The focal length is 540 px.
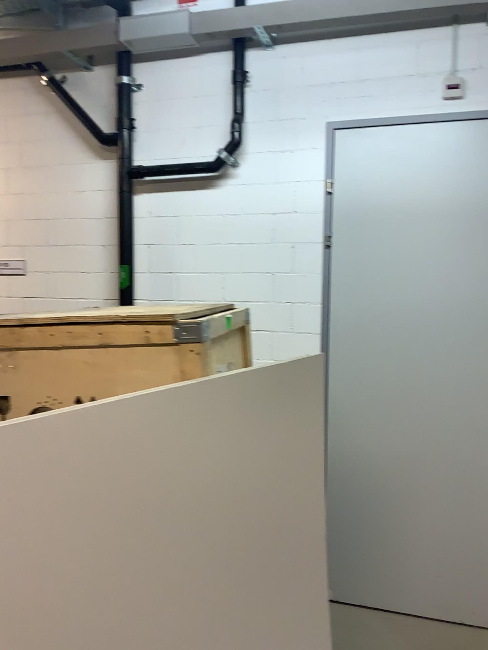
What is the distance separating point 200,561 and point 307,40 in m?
2.37

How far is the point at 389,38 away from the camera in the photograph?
2480 mm

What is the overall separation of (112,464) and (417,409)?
190cm

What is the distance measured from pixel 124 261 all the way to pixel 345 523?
1.75 m

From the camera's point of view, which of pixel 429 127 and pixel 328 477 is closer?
pixel 429 127

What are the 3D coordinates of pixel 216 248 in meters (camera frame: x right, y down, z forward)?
(-0.14, -0.36, 2.78)

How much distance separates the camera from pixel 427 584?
2551 millimetres

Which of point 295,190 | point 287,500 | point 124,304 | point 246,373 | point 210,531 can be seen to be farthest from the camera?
point 124,304

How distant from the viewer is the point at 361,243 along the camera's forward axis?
2555mm

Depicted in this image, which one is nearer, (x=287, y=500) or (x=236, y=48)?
(x=287, y=500)

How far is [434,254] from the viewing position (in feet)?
8.07

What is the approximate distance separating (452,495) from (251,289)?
1355mm

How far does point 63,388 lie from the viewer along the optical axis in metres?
1.25

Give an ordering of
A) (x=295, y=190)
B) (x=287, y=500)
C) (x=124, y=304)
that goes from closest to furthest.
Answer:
(x=287, y=500) → (x=295, y=190) → (x=124, y=304)

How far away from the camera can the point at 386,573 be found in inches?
103

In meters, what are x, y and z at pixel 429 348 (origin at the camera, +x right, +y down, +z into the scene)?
(0.86, 0.14, 2.49)

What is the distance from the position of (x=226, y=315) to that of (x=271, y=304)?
4.38 ft

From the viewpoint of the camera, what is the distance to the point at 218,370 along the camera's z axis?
130 cm

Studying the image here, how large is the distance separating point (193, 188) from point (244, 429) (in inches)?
72.1

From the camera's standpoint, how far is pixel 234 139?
8.93 ft

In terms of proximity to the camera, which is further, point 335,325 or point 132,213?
point 132,213

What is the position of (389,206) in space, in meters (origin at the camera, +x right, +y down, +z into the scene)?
(0.68, -0.52, 2.51)

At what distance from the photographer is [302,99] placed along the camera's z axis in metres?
2.61
